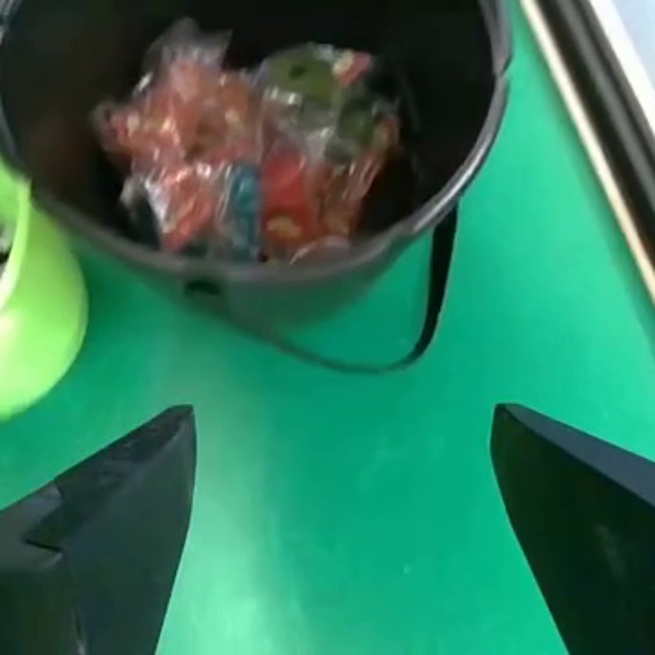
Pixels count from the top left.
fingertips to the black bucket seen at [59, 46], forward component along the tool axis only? 6.3in
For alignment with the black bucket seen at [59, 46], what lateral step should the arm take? Left: 4.1in
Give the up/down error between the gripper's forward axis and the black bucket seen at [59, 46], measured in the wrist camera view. Up: 3.1in
